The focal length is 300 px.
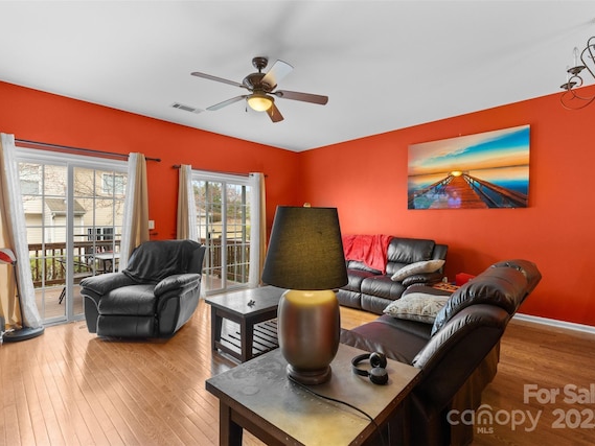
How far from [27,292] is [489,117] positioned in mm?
5837

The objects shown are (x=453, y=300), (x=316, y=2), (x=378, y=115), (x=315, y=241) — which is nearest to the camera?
(x=315, y=241)

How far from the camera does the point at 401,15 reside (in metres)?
2.15

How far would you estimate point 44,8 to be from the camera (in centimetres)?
210

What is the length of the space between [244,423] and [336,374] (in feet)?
1.29

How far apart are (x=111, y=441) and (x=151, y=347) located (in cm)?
128

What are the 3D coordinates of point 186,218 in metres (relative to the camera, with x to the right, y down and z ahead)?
(-1.67, -0.06, 4.52)

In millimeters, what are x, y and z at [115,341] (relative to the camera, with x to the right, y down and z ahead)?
(-1901, 1234, 3139)

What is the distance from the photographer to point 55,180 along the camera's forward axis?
11.7 feet

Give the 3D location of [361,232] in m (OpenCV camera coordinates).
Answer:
(1.15, 0.17, 5.42)

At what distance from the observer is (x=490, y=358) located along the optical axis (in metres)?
2.01

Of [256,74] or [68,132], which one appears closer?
[256,74]

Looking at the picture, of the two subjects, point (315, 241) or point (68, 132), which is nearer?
point (315, 241)

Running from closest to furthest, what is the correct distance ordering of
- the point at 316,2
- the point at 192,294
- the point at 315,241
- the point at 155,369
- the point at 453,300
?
the point at 315,241
the point at 453,300
the point at 316,2
the point at 155,369
the point at 192,294

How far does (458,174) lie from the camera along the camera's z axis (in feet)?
13.6

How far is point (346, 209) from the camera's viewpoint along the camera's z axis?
562cm

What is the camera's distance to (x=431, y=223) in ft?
14.6

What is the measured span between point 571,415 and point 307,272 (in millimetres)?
2286

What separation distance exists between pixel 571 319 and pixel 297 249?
392 centimetres

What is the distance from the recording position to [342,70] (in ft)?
9.65

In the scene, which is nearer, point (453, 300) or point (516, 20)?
point (453, 300)

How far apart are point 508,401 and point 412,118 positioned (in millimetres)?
3537

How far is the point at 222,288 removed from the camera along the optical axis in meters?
5.25
